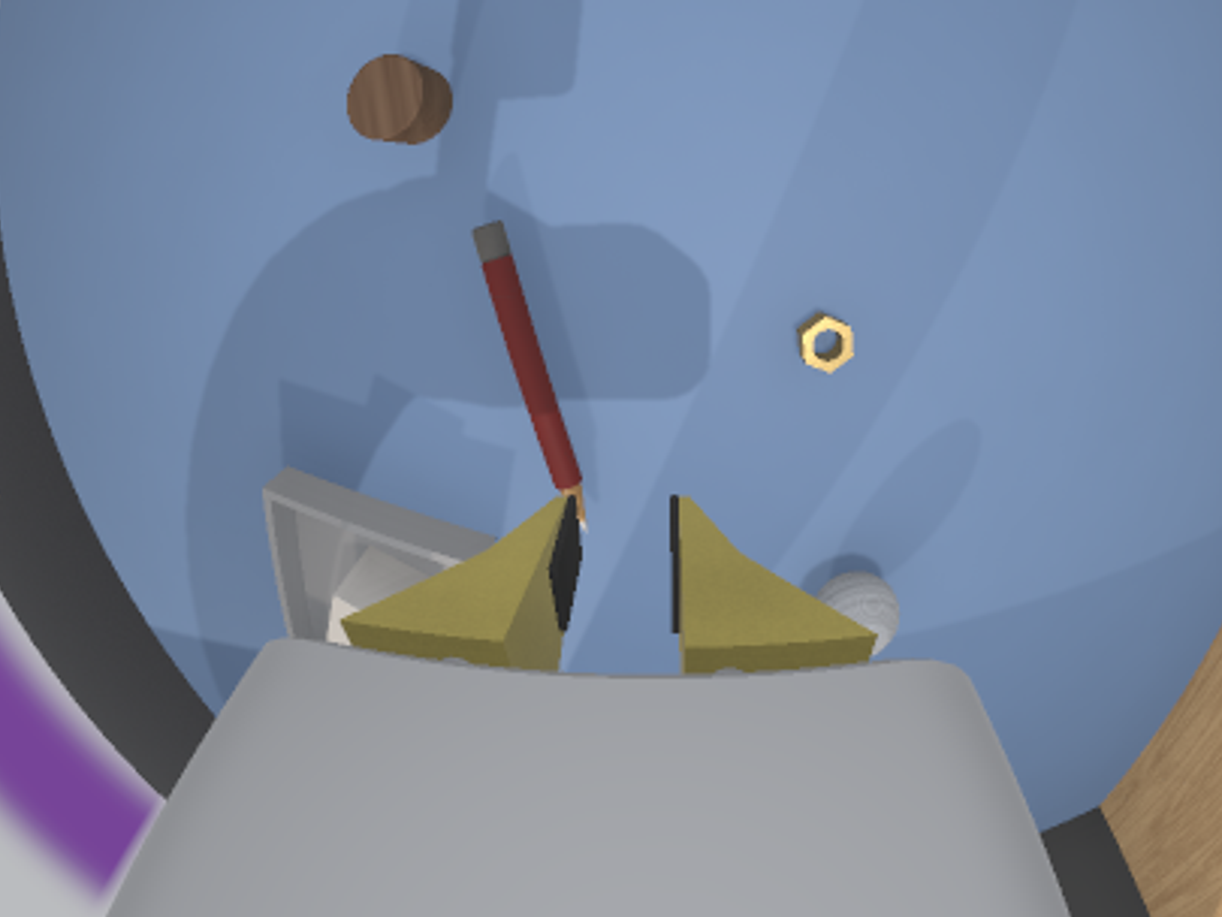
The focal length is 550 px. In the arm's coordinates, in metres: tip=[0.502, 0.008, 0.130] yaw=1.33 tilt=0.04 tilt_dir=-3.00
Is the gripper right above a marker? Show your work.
Marker: at (529, 360)
Spot straight below the gripper: (646, 375)
Error right in the picture ≈ -0.044 m
Error up in the picture ≈ 0.011 m
Picture right, in the arm's axes = (cos(yaw), sin(yaw)) = (cos(1.33), sin(1.33)) = (0.238, 0.971)
Picture up, in the arm's axes = (-sin(yaw), cos(yaw)) = (-0.971, 0.238)
Move = error right · picture right + error up · picture up = -0.044 · (0.238, 0.971) + 0.011 · (-0.971, 0.238) = (-0.021, -0.040) m
Goal = tip + move = (0.502, 0.008) + (-0.021, -0.040) = (0.481, -0.032) m
Distance to move = √((-0.021)² + (-0.040)²) = 0.045 m
Lined up (within 0.02 m)? 0.045 ≥ 0.02, so no
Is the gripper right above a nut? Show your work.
Nut: at (825, 357)
Spot straight below the gripper: (646, 375)
Error right in the picture ≈ 0.069 m
Error up in the picture ≈ 0.010 m
Picture right, in the arm's axes = (cos(yaw), sin(yaw)) = (cos(1.33), sin(1.33)) = (0.238, 0.971)
Picture up, in the arm's axes = (-sin(yaw), cos(yaw)) = (-0.971, 0.238)
Move = error right · picture right + error up · picture up = 0.069 · (0.238, 0.971) + 0.010 · (-0.971, 0.238) = (0.007, 0.069) m
Goal = tip + move = (0.502, 0.008) + (0.007, 0.069) = (0.509, 0.077) m
Distance to move = √(0.007² + 0.069²) = 0.069 m
Lined up (within 0.02 m)? 0.069 ≥ 0.02, so no
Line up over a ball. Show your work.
Ball: at (864, 604)
Spot straight below the gripper: (646, 375)
Error right in the picture ≈ 0.093 m
Error up in the picture ≈ -0.093 m
Picture right, in the arm's axes = (cos(yaw), sin(yaw)) = (cos(1.33), sin(1.33)) = (0.238, 0.971)
Picture up, in the arm's axes = (-sin(yaw), cos(yaw)) = (-0.971, 0.238)
Move = error right · picture right + error up · picture up = 0.093 · (0.238, 0.971) + (-0.093) · (-0.971, 0.238) = (0.112, 0.068) m
Goal = tip + move = (0.502, 0.008) + (0.112, 0.068) = (0.614, 0.076) m
Distance to move = √(0.112² + 0.068²) = 0.131 m
Lined up already (within 0.02 m)? 0.131 ≥ 0.02, so no
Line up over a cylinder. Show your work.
Cylinder: at (399, 101)
Spot straight below the gripper: (646, 375)
Error right in the picture ≈ -0.080 m
Error up in the picture ≈ 0.109 m
Picture right, in the arm's axes = (cos(yaw), sin(yaw)) = (cos(1.33), sin(1.33)) = (0.238, 0.971)
Picture up, in the arm's axes = (-sin(yaw), cos(yaw)) = (-0.971, 0.238)
Move = error right · picture right + error up · picture up = -0.080 · (0.238, 0.971) + 0.109 · (-0.971, 0.238) = (-0.125, -0.052) m
Goal = tip + move = (0.502, 0.008) + (-0.125, -0.052) = (0.377, -0.044) m
Distance to move = √((-0.125)² + (-0.052)²) = 0.135 m
Lined up already (within 0.02 m)? 0.135 ≥ 0.02, so no
